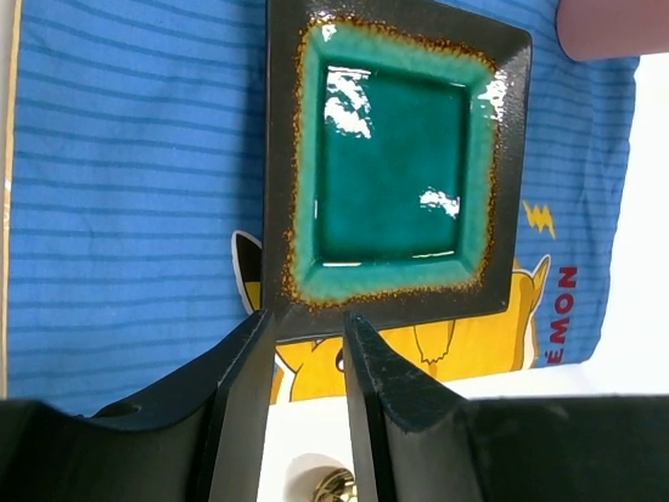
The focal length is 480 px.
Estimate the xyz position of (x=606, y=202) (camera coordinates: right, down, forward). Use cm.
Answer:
(24.6, -4.4, 43.4)

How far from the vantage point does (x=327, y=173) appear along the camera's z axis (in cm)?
28.9

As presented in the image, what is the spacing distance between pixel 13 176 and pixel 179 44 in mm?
103

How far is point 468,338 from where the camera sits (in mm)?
378

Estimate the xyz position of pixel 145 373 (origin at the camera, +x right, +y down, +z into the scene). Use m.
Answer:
(-0.102, 0.066, 0.250)

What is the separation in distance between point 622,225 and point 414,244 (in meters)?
0.273

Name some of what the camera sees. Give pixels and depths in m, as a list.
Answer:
- square plate (285, 152): 0.265 m
- gold spoon (327, 500): 0.313 m

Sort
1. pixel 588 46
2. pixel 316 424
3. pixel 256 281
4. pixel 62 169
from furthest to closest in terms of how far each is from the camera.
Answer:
pixel 588 46, pixel 316 424, pixel 256 281, pixel 62 169

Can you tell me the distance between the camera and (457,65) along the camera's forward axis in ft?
1.062

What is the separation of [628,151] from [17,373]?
0.493 metres

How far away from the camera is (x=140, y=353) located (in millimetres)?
248

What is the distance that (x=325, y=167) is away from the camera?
0.287m

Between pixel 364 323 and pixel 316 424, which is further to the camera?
pixel 316 424

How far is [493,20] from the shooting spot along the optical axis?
327 millimetres

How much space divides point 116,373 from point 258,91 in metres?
0.170

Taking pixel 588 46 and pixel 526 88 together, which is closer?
pixel 526 88

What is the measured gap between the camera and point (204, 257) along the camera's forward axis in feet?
0.861

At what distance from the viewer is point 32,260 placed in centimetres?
21.8
